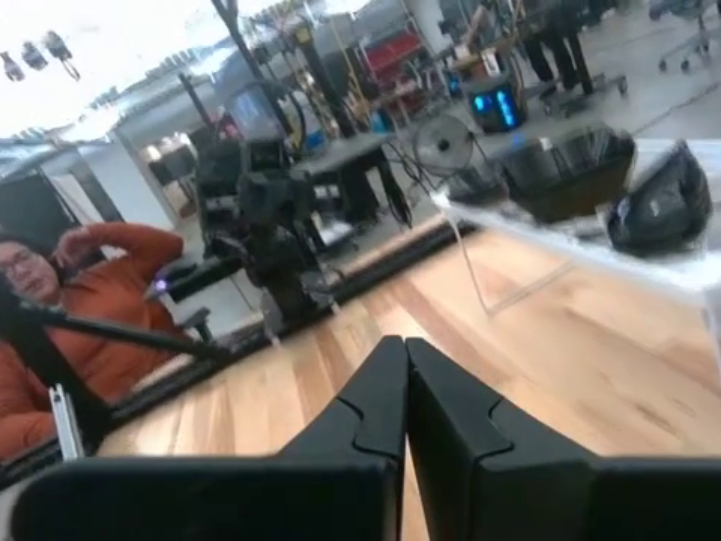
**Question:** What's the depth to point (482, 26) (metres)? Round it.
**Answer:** 4.55 metres.

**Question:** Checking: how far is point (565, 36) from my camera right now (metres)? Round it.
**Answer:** 4.63 metres.

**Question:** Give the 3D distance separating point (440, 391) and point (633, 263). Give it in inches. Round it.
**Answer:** 8 inches.

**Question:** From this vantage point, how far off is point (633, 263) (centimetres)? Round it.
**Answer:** 25 centimetres.

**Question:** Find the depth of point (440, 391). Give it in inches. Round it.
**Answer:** 3 inches.

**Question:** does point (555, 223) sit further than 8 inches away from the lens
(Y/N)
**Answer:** Y.

